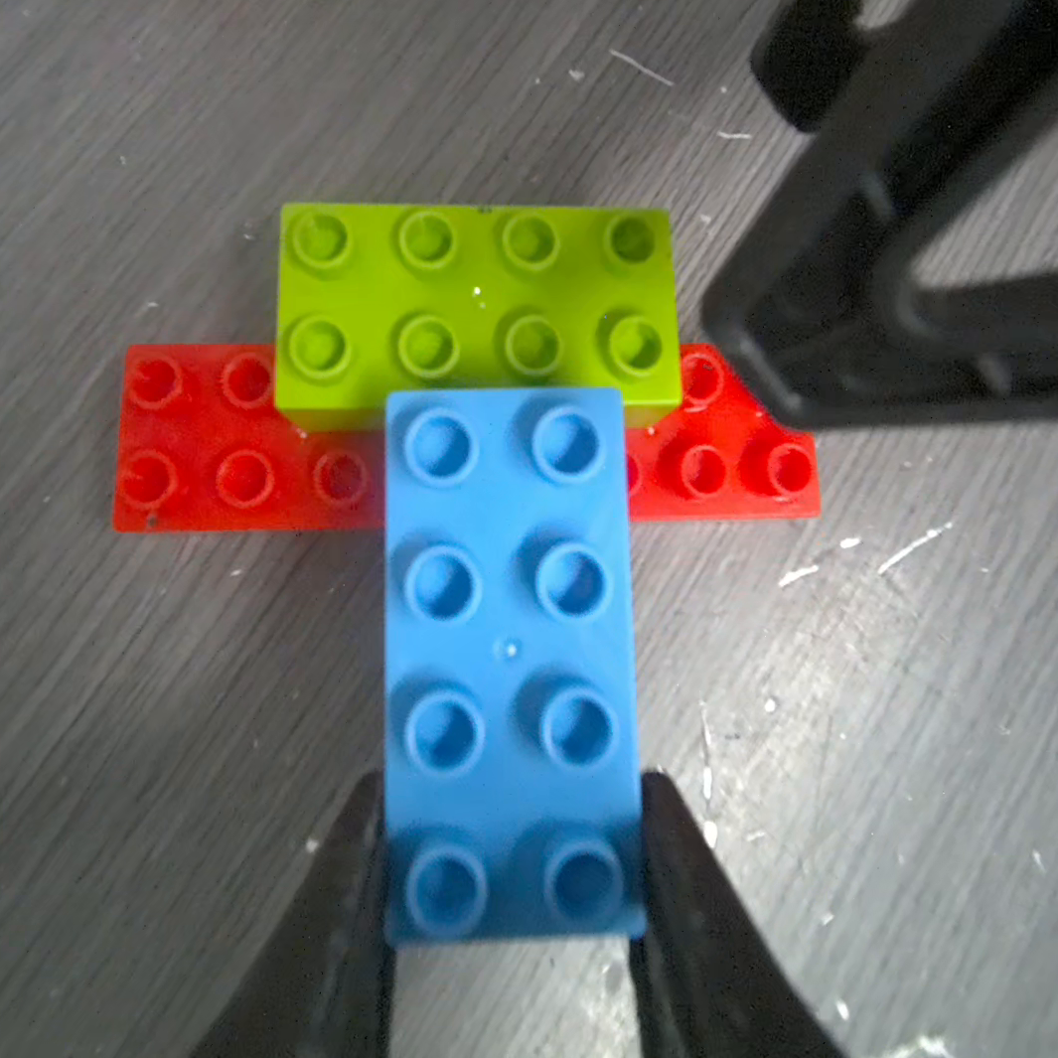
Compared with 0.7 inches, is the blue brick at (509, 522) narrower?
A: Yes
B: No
B
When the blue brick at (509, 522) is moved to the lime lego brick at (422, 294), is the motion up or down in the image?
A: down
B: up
B
